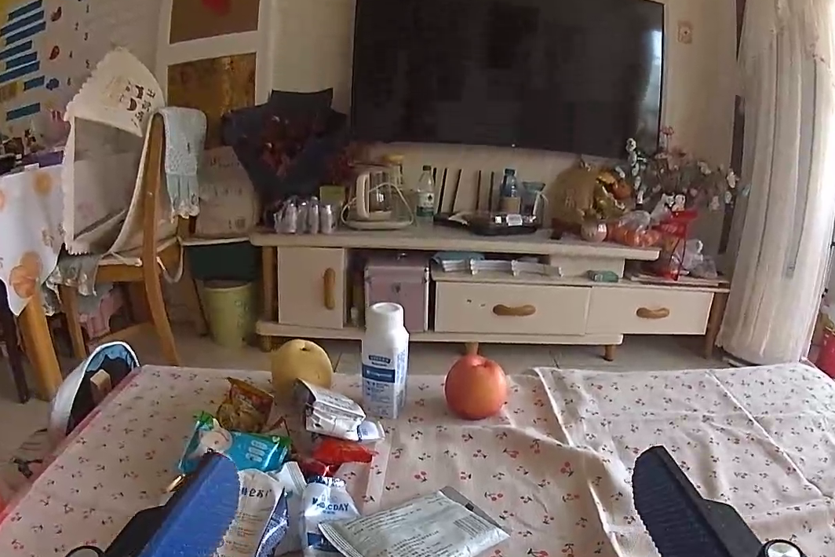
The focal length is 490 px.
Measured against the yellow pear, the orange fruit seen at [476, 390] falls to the right in the image.
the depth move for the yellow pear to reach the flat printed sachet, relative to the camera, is closer
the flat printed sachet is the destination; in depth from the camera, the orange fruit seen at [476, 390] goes closer
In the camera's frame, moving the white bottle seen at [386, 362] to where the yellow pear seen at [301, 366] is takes 4 inches left, 0 inches down and 1 inch forward.
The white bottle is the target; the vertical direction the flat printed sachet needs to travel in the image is up.
